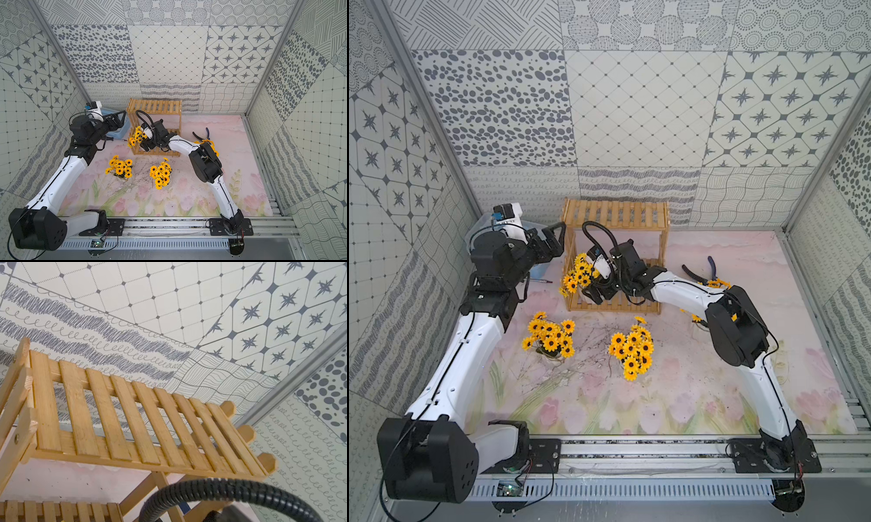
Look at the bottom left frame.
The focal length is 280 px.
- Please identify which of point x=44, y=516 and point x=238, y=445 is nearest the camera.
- Point x=238, y=445, I think.
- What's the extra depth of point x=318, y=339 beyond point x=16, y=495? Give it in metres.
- 0.450 metres behind.
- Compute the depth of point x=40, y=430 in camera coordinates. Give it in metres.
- 0.179 metres.
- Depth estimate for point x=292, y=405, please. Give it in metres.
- Point x=292, y=405 sits about 0.933 metres away.
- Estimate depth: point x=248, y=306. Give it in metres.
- Depth: 0.635 metres.
